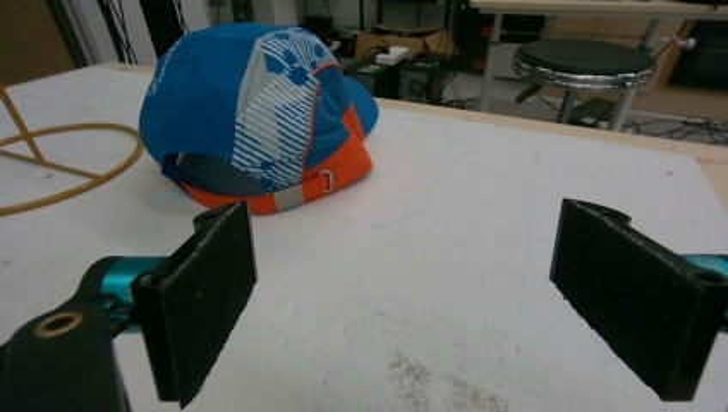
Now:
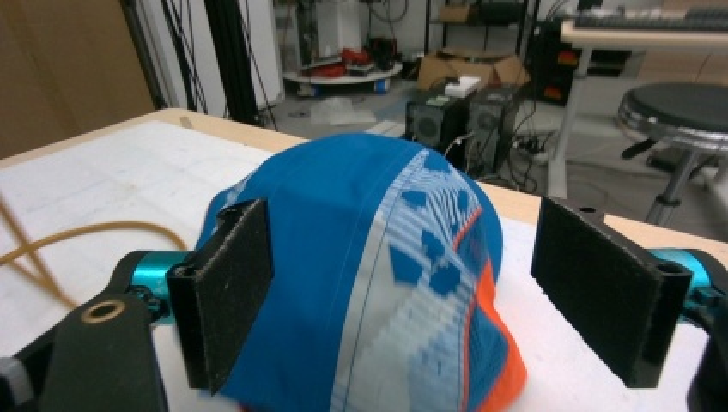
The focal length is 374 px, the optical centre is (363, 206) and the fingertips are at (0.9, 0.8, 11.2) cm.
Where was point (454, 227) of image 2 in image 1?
[312, 63]
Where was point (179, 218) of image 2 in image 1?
[130, 121]
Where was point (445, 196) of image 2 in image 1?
[304, 45]
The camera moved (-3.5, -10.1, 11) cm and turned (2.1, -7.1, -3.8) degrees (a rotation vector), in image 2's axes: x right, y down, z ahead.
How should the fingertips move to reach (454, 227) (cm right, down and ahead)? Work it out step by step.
Match in image 1: (312, 63)
Lens distortion: small
Corrected for the turn = (312, 63) rotated by (-2.1, 7.1, 3.8) degrees = (368, 78)
Disparity in y = 78 - 227 = -149 px
Pixels from centre = 78 - 206 = -128 px
Depth = (focal length × move down - pixels from centre × move ahead) / disparity = (374 × (-10.1) - (-128) × 11) / (-149) = (-3777.4 - (-1408)) / (-149) = -2369.4 / (-149) = 15.9 cm
Right of the camera = (x - centre x) × depth / focal length = (454 - 363) × 15.9 / 374 = 3.9 cm
Down from the camera = (y - centre y) × depth / focal length = (227 - 206) × 15.9 / 374 = 0.9 cm
From the fingertips = (right, down, depth) - fingertips = (3.9, 0.9, 15.9) - (0.9, 0.8, 11.2) = (3.0, 0.1, 4.7) cm
Between the fingers? no
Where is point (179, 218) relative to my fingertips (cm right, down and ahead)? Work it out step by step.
Match in image 1: (130, 121)
Lens distortion: small
Corrected for the turn = (130, 121) rotated by (-2.1, 7.1, 3.8) degrees = (197, 128)
Disparity in y = 128 - 218 = -90 px
Pixels from centre = 128 - 206 = -78 px
Depth = (focal length × move down - pixels from centre × move ahead) / disparity = (374 × (-10.1) - (-78) × 11) / (-90) = (-3777.4 - (-858)) / (-90) = -2919.4 / (-90) = 32.4 cm
Right of the camera ≈ -16.1 cm
Down from the camera ≈ 1.1 cm
From the fingertips = (right, down, depth) - fingertips = (-16.1, 1.1, 32.4) - (0.9, 0.8, 11.2) = (-17.0, 0.3, 21.2) cm
Between the fingers? no
